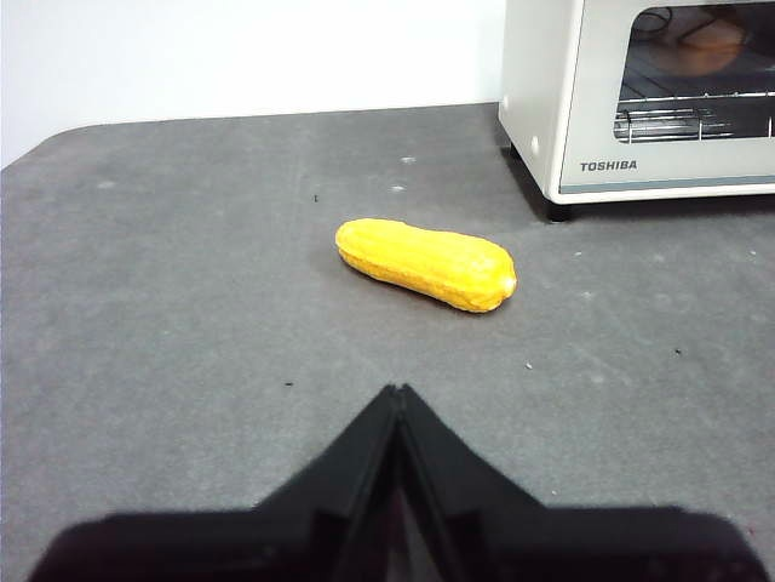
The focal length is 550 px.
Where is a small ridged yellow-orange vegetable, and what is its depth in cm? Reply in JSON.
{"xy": [466, 272], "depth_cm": 32.7}
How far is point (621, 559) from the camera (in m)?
0.05
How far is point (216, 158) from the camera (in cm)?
59.9
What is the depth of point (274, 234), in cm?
44.7
